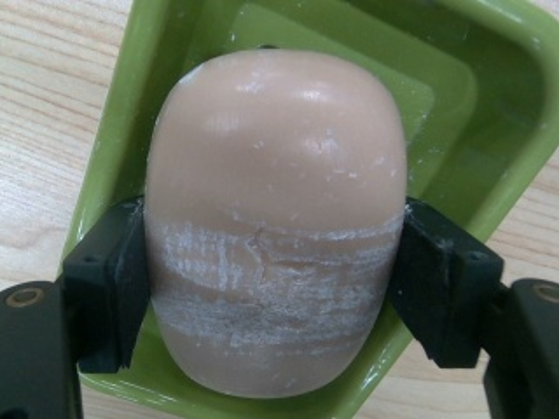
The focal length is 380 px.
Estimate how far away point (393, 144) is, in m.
0.072
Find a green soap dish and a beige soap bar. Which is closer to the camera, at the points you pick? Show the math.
Green soap dish: pixel (472, 58), depth ≈ 9.2 cm
Beige soap bar: pixel (273, 205), depth ≈ 6.8 cm
Depths: 6.8 < 9.2
Answer: beige soap bar
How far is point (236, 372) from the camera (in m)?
0.084
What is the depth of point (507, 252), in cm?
13.0
